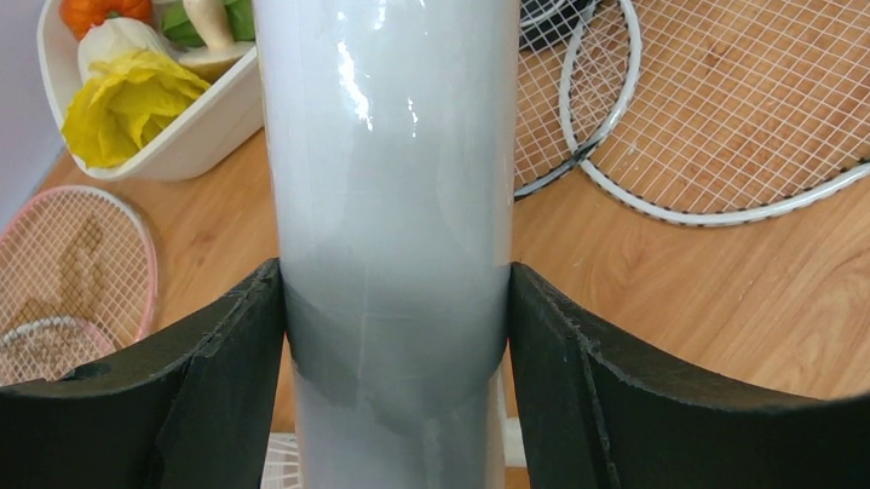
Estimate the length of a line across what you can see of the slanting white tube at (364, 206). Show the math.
True size ~ 5.1 cm
Edge pixels: (276, 206), (510, 206)
Size in the image = 510 - 276 = 234 px
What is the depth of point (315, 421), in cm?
12.7
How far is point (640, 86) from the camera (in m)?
0.332
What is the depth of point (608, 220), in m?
0.318
